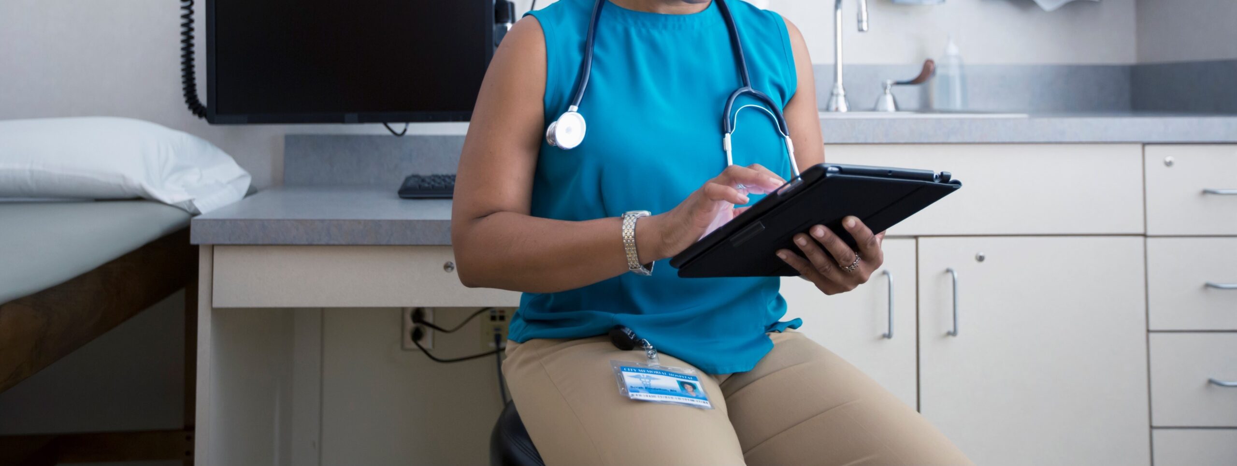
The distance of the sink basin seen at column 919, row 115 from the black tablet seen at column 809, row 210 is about 2.5 ft.
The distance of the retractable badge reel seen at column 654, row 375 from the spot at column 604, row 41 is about 1.1 ft.
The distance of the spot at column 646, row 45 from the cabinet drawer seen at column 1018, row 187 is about 2.3 ft.
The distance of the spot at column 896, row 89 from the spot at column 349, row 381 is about 3.7 ft.
